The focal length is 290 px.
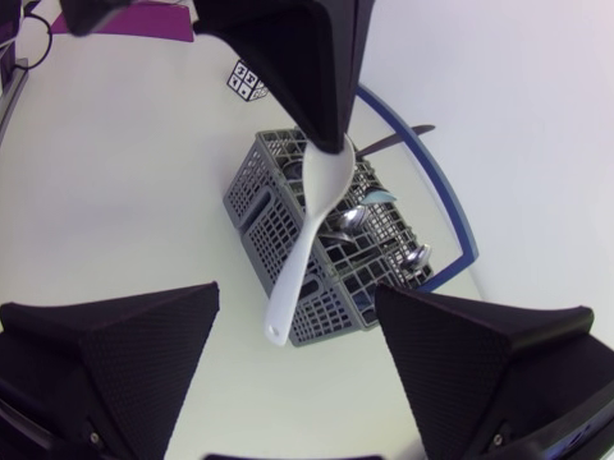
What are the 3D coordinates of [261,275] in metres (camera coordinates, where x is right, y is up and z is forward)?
(-0.051, -0.052, 0.326)

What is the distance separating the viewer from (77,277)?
0.721ft

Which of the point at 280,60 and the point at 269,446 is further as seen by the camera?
the point at 269,446

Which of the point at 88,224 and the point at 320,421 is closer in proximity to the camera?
the point at 88,224

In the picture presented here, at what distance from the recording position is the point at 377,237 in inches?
11.72

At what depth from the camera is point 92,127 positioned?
0.30 m

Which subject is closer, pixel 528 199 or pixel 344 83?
pixel 344 83

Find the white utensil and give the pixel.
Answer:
[302,249]

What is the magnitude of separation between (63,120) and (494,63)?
0.88 metres

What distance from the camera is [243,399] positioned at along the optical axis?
25.6 cm

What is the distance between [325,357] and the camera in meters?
0.33

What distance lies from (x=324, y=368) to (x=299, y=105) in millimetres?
302

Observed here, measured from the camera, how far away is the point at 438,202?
2.320ft

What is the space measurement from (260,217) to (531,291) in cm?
64.6

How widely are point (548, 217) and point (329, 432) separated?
0.61 meters

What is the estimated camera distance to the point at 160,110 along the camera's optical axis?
37.5cm

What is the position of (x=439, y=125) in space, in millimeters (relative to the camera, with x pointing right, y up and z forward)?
(355, 274, 683)

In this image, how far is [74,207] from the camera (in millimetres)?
246
